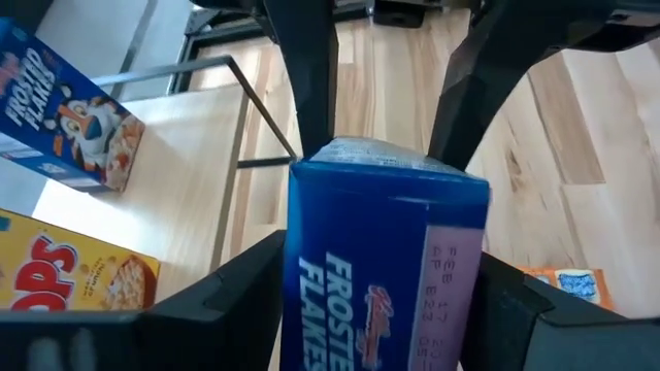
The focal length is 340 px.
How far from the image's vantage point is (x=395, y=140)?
417 millimetres

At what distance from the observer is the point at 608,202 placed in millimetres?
329

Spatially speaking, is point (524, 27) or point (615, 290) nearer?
point (524, 27)

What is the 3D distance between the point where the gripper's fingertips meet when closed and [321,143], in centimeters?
3.7

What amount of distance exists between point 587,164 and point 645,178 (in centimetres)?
5.0

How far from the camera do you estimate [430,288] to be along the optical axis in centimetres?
7.0

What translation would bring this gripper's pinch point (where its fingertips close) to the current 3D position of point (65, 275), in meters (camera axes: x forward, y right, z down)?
(0.072, -0.157, 0.029)

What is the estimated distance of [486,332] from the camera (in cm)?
7.3

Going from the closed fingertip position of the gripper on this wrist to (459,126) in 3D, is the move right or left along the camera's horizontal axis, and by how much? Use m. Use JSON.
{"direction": "right", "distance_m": 0.030}

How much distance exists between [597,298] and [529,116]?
0.832 feet

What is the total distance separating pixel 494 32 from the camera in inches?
3.68

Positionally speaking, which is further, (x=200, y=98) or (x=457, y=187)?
(x=200, y=98)

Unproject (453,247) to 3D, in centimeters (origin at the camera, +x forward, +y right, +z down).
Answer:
(6.8, 2.5, 1.2)

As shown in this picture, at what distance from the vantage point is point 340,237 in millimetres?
71

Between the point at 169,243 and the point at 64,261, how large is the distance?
0.078 m

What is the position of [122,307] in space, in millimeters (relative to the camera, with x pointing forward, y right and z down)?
(211, -134, 76)

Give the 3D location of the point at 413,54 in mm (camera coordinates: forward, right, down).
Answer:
(470, 114, -189)

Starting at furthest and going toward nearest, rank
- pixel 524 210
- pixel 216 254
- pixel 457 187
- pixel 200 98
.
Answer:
pixel 524 210 > pixel 200 98 > pixel 216 254 > pixel 457 187

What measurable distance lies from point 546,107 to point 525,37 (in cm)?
35.8

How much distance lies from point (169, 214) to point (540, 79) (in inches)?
17.21

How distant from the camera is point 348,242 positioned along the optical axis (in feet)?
0.231

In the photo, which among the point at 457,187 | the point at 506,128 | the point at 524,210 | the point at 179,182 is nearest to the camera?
the point at 457,187

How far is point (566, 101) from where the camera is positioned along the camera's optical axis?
384mm

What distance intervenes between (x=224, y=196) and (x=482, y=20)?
0.216m

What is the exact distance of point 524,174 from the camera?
0.361m

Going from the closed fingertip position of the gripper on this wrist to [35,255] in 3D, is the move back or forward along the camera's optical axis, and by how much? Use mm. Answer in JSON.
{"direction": "forward", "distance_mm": 60}

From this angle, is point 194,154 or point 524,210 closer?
point 194,154
